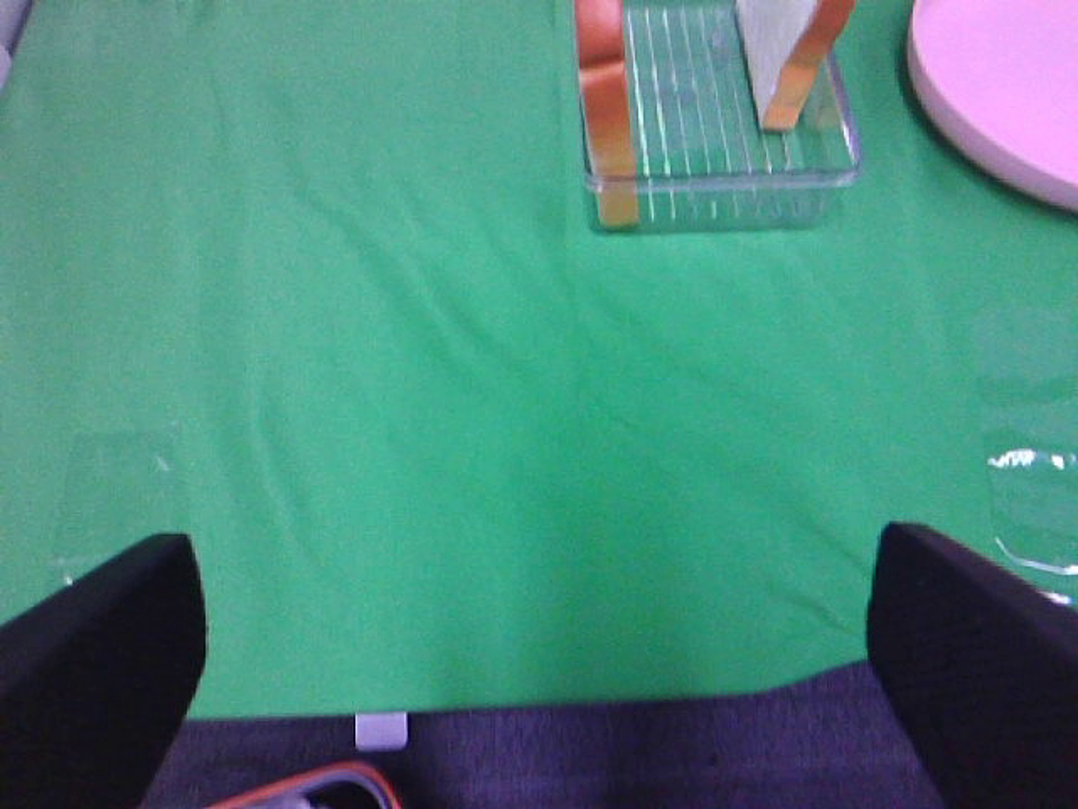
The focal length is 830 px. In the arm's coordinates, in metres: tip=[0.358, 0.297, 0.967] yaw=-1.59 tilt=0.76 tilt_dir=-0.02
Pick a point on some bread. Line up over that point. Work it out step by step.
Bread: at (787, 34)
Where the gripper would land: (523, 668)
Gap right in the image ≈ 0.129 m
Gap up in the image ≈ 0.299 m
Image right, in the arm's axes = (cos(yaw), sin(yaw)) = (cos(-1.59), sin(-1.59)) = (-0.019, -1.000)
Image up, in the arm's axes = (-sin(yaw), cos(yaw)) = (1.000, -0.019)
Move = gap right × image right + gap up × image up = 0.129 × (-0.019, -1.000) + 0.299 × (1.000, -0.019) = (0.297, -0.135) m
Target = tip + move = (0.358, 0.297) + (0.297, -0.135) = (0.655, 0.162) m
Distance to move = √(0.297² + (-0.135)²) = 0.326 m
Already lined up (within 0.02 m)? 0.326 ≥ 0.02, so no
